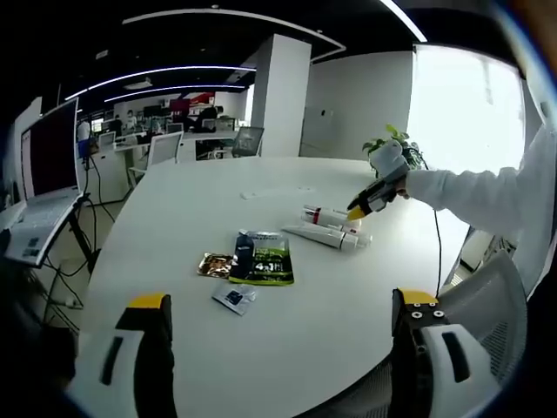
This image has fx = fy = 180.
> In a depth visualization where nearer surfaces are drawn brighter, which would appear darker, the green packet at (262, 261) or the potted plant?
the potted plant
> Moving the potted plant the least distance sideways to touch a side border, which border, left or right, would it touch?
right
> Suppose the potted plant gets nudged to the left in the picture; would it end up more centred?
yes
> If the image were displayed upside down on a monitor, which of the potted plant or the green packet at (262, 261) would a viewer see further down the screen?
the potted plant
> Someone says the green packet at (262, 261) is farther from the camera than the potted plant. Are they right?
no
